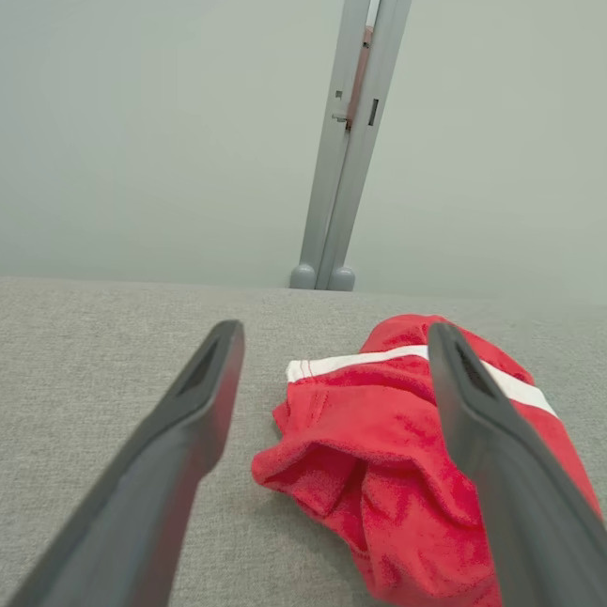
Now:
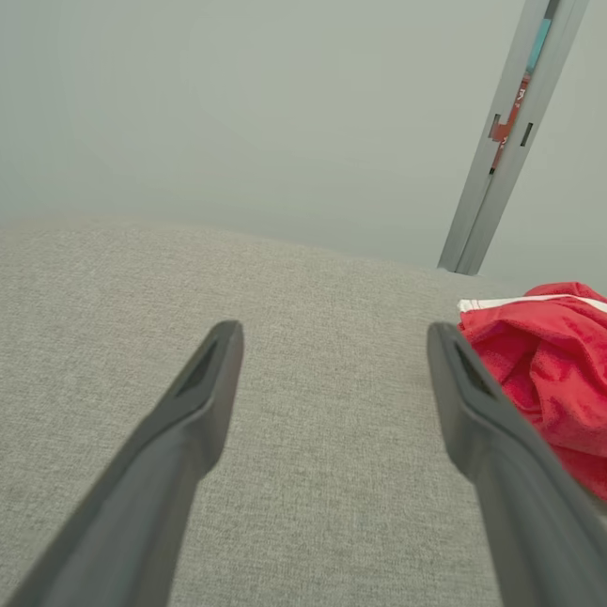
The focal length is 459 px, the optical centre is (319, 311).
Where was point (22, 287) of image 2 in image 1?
out of view
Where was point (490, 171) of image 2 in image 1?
[340, 157]
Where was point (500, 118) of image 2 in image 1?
[342, 96]
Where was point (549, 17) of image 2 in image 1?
out of view
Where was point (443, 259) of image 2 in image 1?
[305, 256]
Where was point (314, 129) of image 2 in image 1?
[125, 121]
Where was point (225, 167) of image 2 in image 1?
[19, 177]
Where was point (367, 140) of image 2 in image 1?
[194, 131]
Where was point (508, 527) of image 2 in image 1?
on the gripper
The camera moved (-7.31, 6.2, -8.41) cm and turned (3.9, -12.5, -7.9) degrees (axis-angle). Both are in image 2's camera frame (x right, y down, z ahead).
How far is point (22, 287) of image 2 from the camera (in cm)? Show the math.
Same point in image 1: out of view, so can't triangulate
Depth by eye ≈ 33.6 cm
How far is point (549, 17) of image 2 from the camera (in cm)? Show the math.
Same point in image 1: out of view, so can't triangulate
Depth by eye ≈ 61.3 cm
